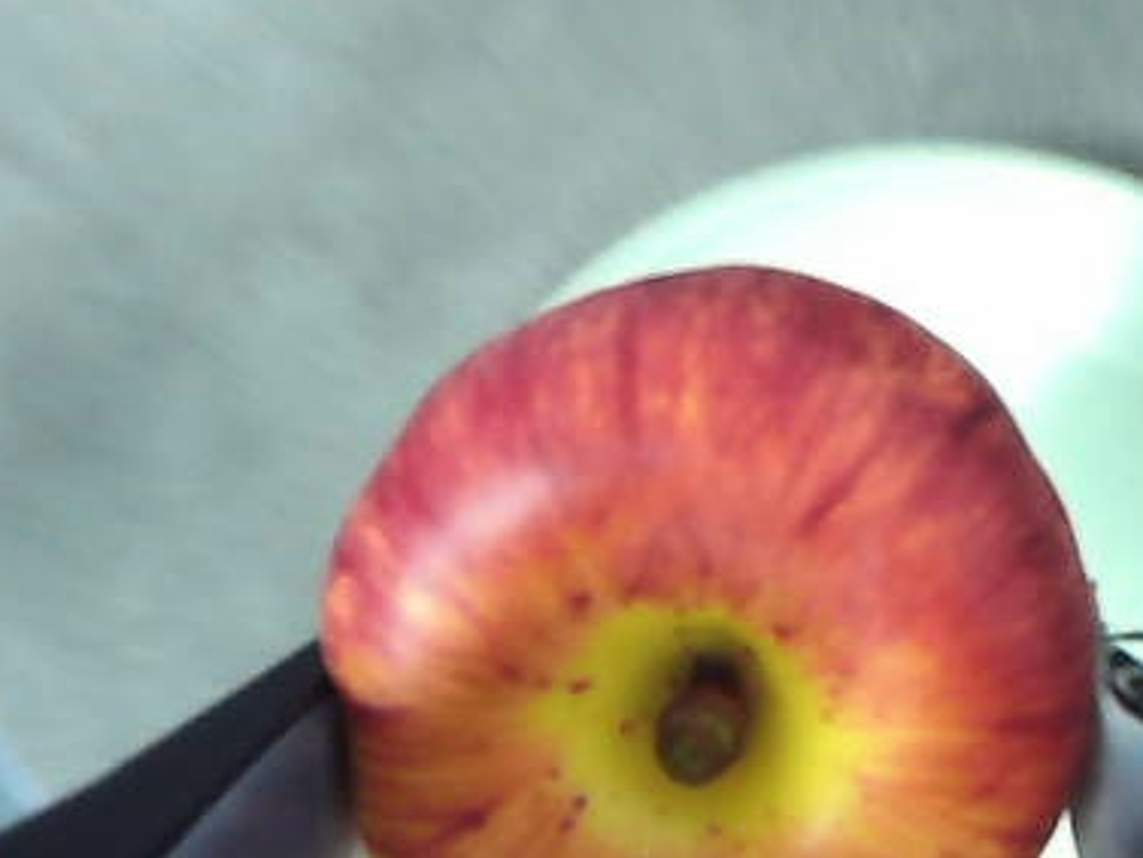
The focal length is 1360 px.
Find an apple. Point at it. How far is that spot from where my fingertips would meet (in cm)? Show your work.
Where the fingertips would meet: pixel (720, 662), depth ≈ 13.4 cm
Apple: pixel (707, 613), depth ≈ 10.8 cm
Forward = object depth - fingertip depth = 10.8 - 13.4 = -2.6 cm
Right of the fingertips ≈ -0.1 cm
Down from the fingertips ≈ -0.9 cm
Total distance = sqrt(forward^2 + right^2 + down^2) = sqrt((-2.6)^2 + (-0.1)^2 + (-0.9)^2) = 2.8 cm
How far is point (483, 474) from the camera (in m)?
0.108
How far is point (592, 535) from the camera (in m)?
0.106
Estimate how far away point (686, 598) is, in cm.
10.7
